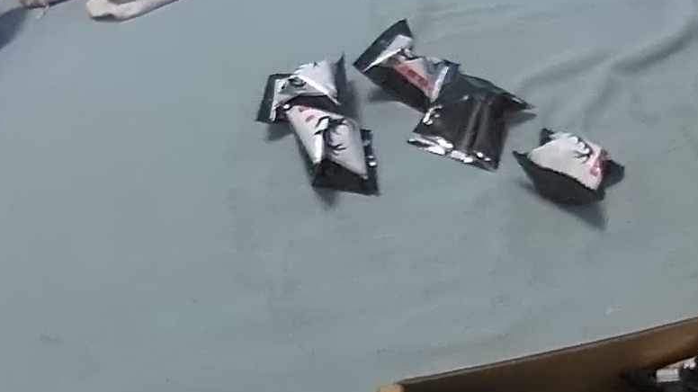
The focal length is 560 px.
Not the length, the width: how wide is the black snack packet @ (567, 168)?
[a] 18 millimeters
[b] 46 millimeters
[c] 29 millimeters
[b] 46 millimeters

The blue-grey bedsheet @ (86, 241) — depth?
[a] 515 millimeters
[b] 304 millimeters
[b] 304 millimeters

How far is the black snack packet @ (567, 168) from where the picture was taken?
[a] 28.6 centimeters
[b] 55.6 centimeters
[a] 28.6 centimeters

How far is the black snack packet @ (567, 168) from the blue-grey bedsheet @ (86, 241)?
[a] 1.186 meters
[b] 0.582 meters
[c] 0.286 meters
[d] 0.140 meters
[c] 0.286 meters

